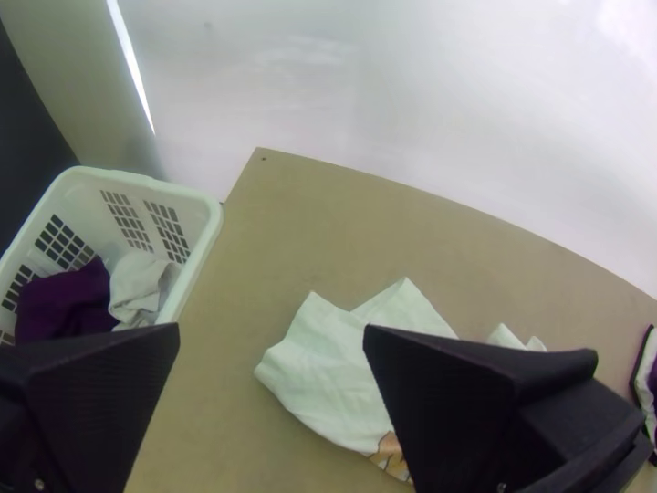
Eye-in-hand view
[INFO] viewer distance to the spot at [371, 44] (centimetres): 43
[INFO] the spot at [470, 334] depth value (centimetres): 39
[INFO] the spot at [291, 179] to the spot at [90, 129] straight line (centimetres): 86
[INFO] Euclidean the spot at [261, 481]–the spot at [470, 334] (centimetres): 32
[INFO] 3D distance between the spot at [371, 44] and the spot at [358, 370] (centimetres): 47
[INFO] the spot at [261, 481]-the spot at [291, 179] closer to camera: spot at [261, 481]
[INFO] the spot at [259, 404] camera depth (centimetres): 32
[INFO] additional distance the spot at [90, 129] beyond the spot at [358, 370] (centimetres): 48
